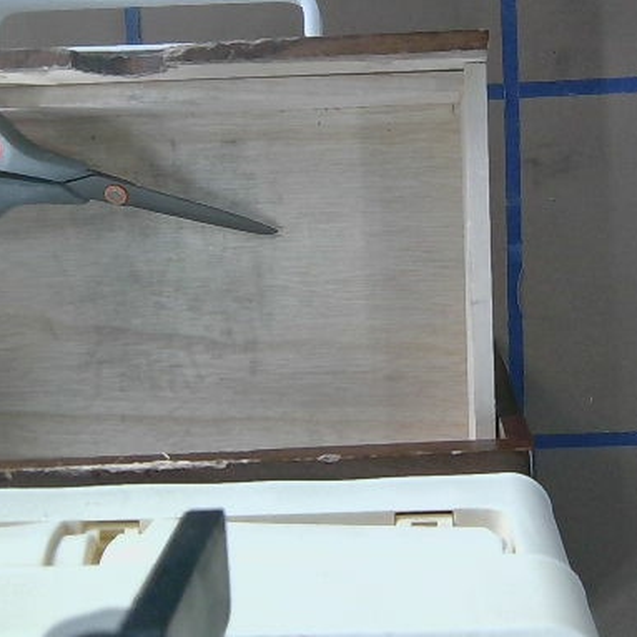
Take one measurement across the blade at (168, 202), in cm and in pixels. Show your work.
Actual span: about 9.6 cm
Edges: (73, 181), (267, 224)
Span in pixels = sqrt((267 - 73)^2 + (224 - 181)^2) = 199 px
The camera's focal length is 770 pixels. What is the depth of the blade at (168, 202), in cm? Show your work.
Distance from the camera = focal length * actual span / span in pixels = 770 * 9.6 / 199 = 37.1 cm
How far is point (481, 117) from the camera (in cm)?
34.9
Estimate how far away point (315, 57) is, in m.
0.33
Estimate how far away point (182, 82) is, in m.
0.36
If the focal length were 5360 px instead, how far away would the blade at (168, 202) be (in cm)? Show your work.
Distance from the camera = focal length * actual span / span in pixels = 5360 * 9.6 / 199 = 258.6 cm
